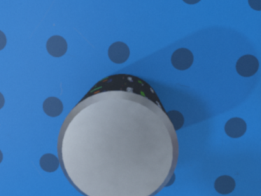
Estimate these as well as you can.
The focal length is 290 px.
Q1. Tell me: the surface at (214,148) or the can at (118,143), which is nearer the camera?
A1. the can at (118,143)

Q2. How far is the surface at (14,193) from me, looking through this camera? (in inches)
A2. around 11.7in

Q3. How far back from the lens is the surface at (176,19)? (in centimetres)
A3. around 26.7cm

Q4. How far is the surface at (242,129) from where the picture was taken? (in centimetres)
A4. around 28.5cm

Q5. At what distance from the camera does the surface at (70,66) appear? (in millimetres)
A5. around 274mm

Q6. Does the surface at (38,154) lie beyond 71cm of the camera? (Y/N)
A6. N

